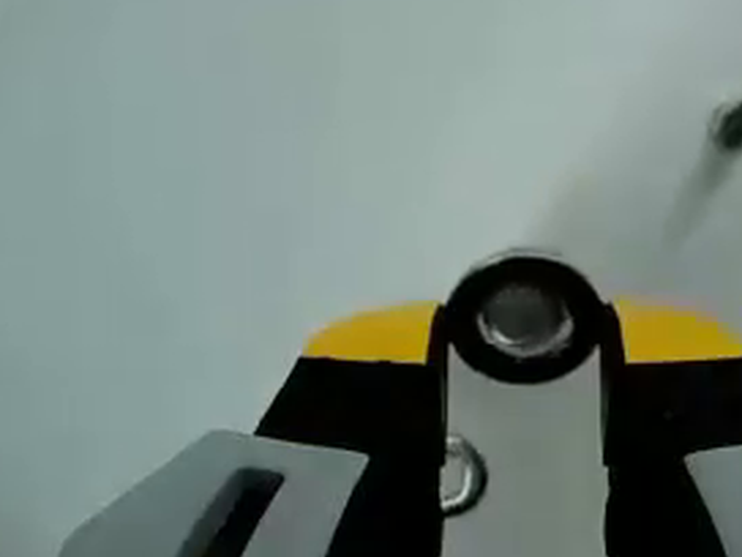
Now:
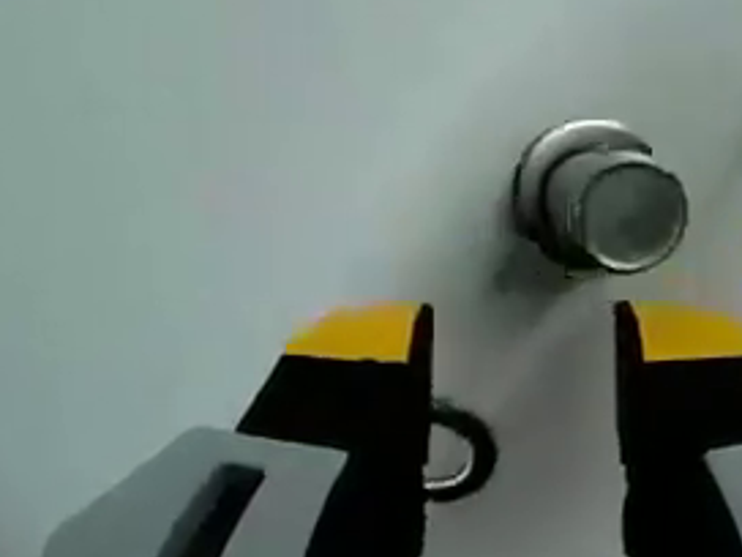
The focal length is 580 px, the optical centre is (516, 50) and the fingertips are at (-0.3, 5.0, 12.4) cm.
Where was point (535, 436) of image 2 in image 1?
[524, 462]
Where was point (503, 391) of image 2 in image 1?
[493, 424]
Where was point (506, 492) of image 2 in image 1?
[498, 516]
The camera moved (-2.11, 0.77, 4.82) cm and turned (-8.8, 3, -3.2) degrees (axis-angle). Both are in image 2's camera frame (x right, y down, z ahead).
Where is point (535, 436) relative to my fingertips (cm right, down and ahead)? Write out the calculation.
Match in image 1: (524, 462)
Lens distortion: too large to triangulate
Estimated depth: about 13.7 cm
Right of the camera: about 0.5 cm
Down from the camera: about 10.8 cm
Offset = (right, down, depth) - fingertips = (0.5, 10.8, 13.7) - (-0.3, 5.0, 12.4) = (0.8, 5.8, 1.3) cm
Is that point where the fingertips would close? no
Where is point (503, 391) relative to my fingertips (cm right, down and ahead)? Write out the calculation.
Match in image 1: (493, 424)
Lens distortion: too large to triangulate
Estimated depth: about 14.0 cm
Right of the camera: about -0.4 cm
Down from the camera: about 9.4 cm
Offset = (right, down, depth) - fingertips = (-0.4, 9.4, 14.0) - (-0.3, 5.0, 12.4) = (-0.1, 4.4, 1.6) cm
Is that point where the fingertips would close? no
